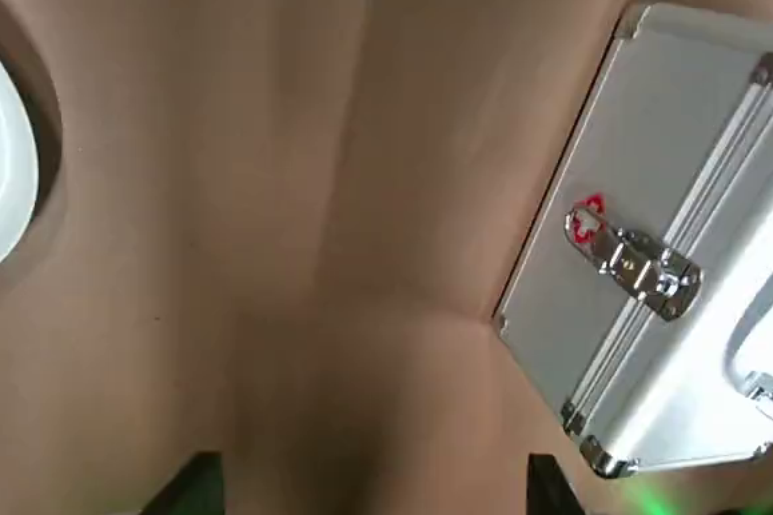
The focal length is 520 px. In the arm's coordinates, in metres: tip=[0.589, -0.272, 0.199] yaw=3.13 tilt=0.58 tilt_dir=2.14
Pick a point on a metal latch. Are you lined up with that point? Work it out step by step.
Metal latch: at (648, 268)
Going straight down, the gripper lands at: (285, 200)
Offset right in the image ~ 0.171 m
Offset up in the image ~ -0.015 m
Image right, in the arm's axes = (cos(yaw), sin(yaw)) = (cos(3.13), sin(3.13)) = (-1.000, 0.012)
Image up, in the arm's axes = (-sin(yaw), cos(yaw)) = (-0.012, -1.000)
Move = offset right * image right + offset up * image up = 0.171 * (-1.000, 0.012) + (-0.015) * (-0.012, -1.000) = (-0.171, 0.017) m
Target = tip + move = (0.589, -0.272) + (-0.171, 0.017) = (0.418, -0.255) m
Distance to move = sqrt((-0.171)**2 + 0.017**2) = 0.172 m
Lined up (within 0.02 m)? 0.172 >= 0.02, so no
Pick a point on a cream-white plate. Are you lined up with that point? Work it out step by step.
Cream-white plate: at (7, 158)
Going straight down, the gripper lands at: (285, 200)
Offset right in the image ~ -0.126 m
Offset up in the image ~ 0.047 m
Image right, in the arm's axes = (cos(yaw), sin(yaw)) = (cos(3.13), sin(3.13)) = (-1.000, 0.012)
Image up, in the arm's axes = (-sin(yaw), cos(yaw)) = (-0.012, -1.000)
Move = offset right * image right + offset up * image up = -0.126 * (-1.000, 0.012) + 0.047 * (-0.012, -1.000) = (0.125, -0.049) m
Target = tip + move = (0.589, -0.272) + (0.125, -0.049) = (0.714, -0.321) m
Distance to move = sqrt(0.125**2 + (-0.049)**2) = 0.134 m
Lined up (within 0.02 m)? 0.134 >= 0.02, so no
